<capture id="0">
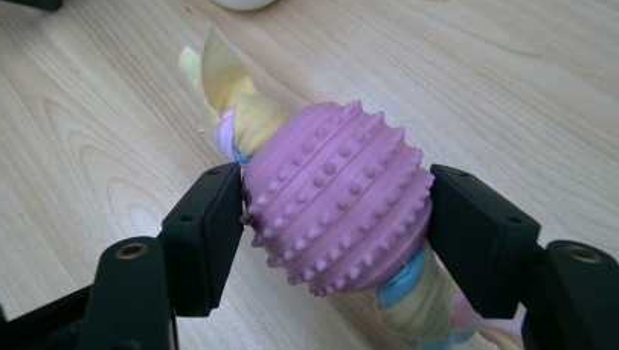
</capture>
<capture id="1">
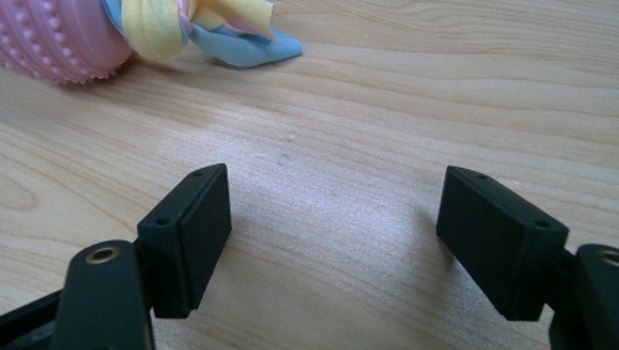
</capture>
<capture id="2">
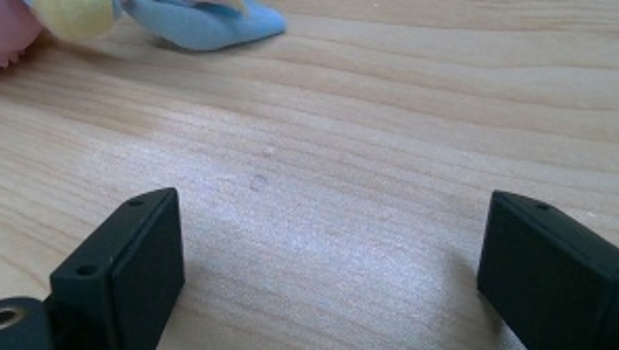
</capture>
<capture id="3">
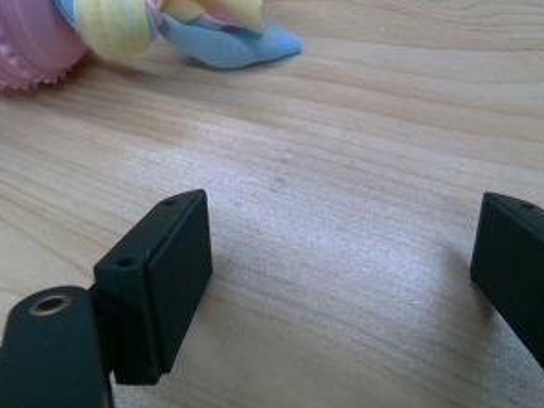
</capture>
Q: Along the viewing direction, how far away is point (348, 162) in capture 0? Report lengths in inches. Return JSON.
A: {"result_in": 3}
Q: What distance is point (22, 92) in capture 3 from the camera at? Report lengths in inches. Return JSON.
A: {"result_in": 5}
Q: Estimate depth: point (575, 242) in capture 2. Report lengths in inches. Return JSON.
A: {"result_in": 3}
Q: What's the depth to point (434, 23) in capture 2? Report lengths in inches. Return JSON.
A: {"result_in": 6}
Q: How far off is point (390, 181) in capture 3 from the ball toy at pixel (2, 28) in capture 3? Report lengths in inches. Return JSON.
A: {"result_in": 4}
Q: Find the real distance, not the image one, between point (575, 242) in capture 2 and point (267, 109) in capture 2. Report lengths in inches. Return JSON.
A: {"result_in": 3}
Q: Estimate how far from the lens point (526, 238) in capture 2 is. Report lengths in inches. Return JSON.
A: {"result_in": 3}
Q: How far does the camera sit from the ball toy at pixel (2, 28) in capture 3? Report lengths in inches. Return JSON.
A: {"result_in": 4}
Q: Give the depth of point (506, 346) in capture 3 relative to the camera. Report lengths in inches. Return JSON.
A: {"result_in": 3}
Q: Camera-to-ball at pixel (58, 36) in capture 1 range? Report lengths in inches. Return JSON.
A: {"result_in": 4}
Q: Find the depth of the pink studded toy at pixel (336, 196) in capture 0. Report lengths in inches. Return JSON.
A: {"result_in": 3}
